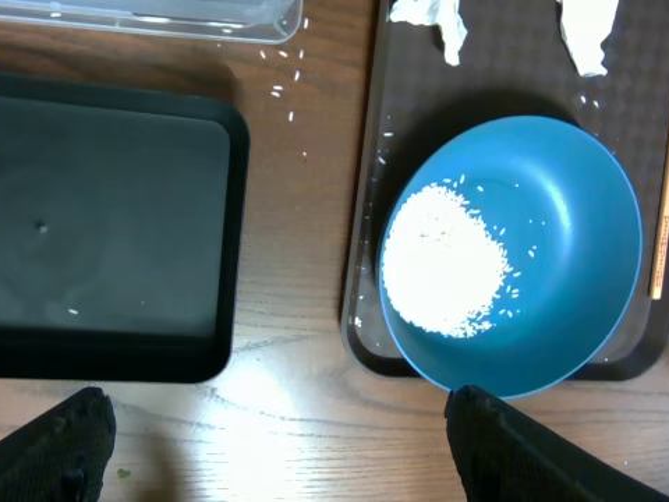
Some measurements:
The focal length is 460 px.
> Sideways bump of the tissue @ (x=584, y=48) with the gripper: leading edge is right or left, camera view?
right
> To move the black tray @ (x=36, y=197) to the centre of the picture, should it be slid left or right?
right
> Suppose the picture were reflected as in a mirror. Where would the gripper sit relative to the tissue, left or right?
right
